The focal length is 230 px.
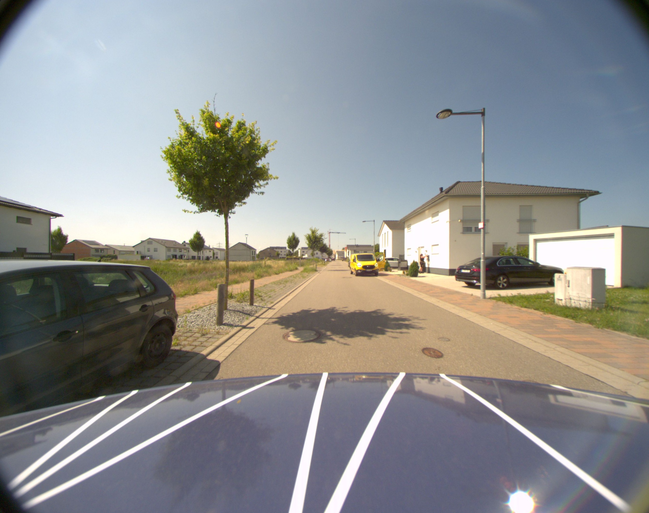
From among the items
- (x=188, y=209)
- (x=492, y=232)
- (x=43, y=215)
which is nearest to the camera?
(x=188, y=209)

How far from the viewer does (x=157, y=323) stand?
3.24 meters

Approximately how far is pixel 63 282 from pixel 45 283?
0.45 feet

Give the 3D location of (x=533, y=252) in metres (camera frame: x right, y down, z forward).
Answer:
(11.22, -0.37, 12.30)

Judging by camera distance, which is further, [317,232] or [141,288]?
[317,232]

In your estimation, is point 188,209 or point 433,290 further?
point 433,290

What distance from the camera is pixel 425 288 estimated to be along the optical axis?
11.8 m

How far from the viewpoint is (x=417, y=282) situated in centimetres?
1450

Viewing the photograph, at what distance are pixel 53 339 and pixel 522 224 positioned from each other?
72.0 feet

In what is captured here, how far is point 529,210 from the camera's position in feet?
53.3

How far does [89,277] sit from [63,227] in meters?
45.0

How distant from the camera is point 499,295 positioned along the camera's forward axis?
9167 mm

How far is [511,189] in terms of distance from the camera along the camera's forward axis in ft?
57.1

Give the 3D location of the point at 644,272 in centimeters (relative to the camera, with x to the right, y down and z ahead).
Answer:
(1358, 59, 972)

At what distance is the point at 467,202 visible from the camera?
16.4 m

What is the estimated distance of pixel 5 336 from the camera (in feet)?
6.97

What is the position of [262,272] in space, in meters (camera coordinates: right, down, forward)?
(-5.81, 1.25, 21.02)

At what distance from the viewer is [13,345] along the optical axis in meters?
2.08

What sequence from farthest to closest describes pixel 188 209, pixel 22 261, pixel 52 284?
pixel 22 261 → pixel 188 209 → pixel 52 284

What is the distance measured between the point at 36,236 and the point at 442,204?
3900 centimetres

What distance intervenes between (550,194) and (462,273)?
1149 cm

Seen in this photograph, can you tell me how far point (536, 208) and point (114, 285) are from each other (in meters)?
22.4
